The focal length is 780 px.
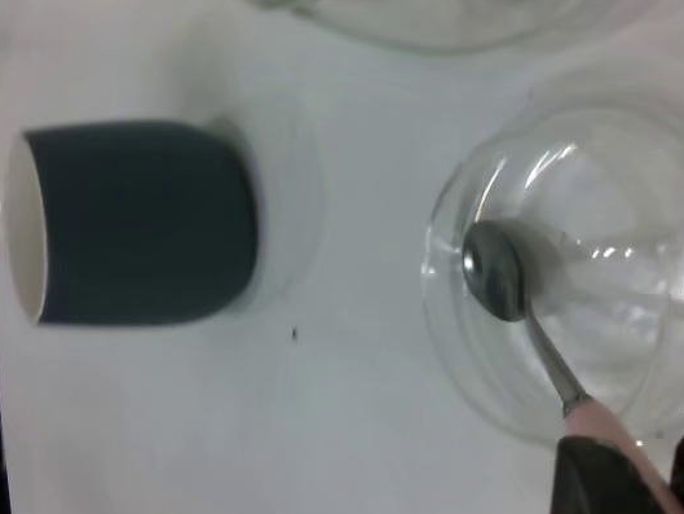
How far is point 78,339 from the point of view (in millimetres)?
592

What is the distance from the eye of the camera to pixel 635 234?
186mm

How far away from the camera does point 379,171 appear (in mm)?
267

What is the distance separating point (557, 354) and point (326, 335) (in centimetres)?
11.4

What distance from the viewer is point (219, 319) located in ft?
1.25

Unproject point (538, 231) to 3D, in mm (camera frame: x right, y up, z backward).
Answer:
(52, 7, -210)

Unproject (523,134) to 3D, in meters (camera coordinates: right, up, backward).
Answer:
(0.048, 0.033, -0.213)

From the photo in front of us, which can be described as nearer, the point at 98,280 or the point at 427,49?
the point at 427,49

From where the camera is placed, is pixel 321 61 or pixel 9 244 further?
pixel 9 244

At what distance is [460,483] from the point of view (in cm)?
24.5

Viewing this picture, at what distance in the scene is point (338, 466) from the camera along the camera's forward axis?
11.90 inches

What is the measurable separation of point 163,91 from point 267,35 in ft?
0.37

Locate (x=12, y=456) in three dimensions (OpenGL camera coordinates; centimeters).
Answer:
(-35.6, -21.5, -84.6)

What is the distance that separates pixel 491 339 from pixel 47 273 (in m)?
0.17

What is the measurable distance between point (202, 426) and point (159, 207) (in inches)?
5.80

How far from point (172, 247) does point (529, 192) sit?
15.5 cm

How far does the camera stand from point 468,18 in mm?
226

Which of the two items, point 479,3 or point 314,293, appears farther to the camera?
point 314,293

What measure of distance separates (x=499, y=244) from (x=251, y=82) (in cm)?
16.3

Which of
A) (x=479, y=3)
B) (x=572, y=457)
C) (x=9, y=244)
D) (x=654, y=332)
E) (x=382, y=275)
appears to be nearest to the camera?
(x=572, y=457)

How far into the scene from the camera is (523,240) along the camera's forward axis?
214 millimetres

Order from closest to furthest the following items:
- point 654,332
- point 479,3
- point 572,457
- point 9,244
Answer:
1. point 572,457
2. point 654,332
3. point 479,3
4. point 9,244

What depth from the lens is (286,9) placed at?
30.8 centimetres
